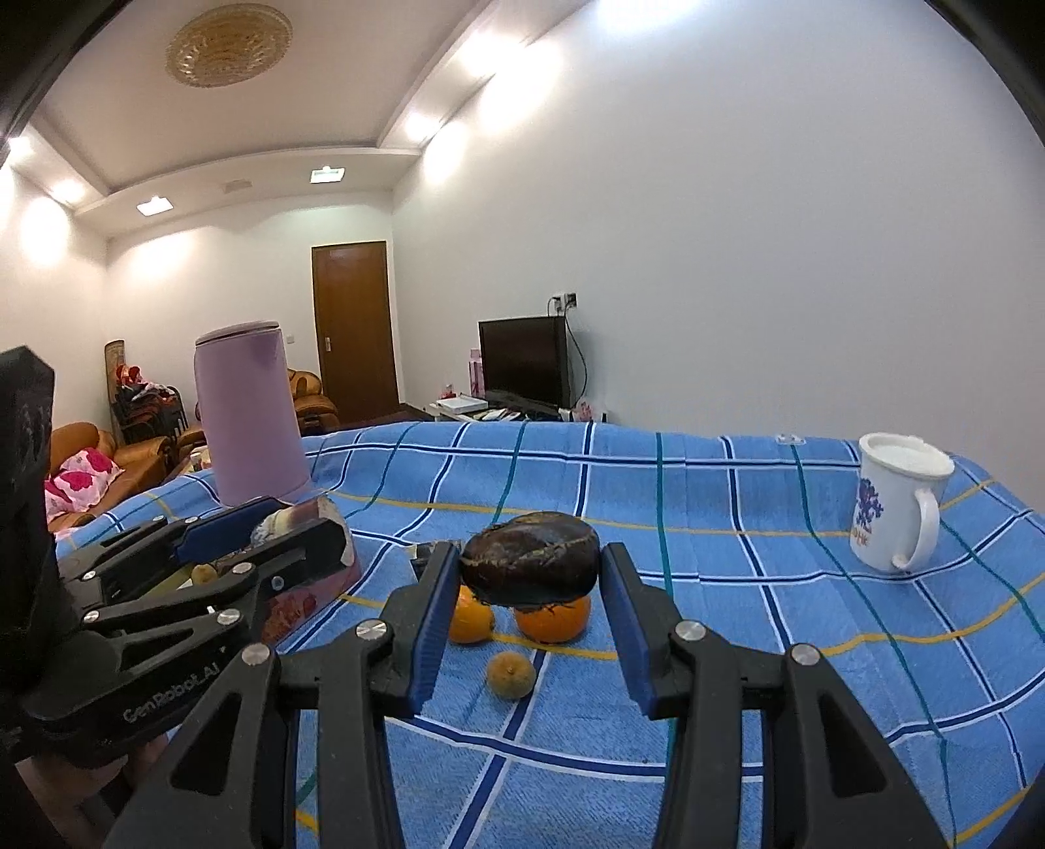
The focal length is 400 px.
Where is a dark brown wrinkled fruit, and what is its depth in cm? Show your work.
Location: (539, 558)
Opposite edges: (460, 570), (599, 551)
Apparent size = √((599 - 460)² + (570 - 551)²) = 140 px
True size ≈ 4.0 cm
Depth = focal length × true size / apparent size = 400 × 4.0 / 140 = 11.4 cm
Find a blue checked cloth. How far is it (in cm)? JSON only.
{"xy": [563, 765], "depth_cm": 14.1}
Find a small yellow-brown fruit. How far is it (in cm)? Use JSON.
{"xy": [509, 673], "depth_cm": 18.1}
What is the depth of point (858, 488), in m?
0.259
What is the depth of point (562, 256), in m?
1.859
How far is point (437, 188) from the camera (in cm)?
285.4
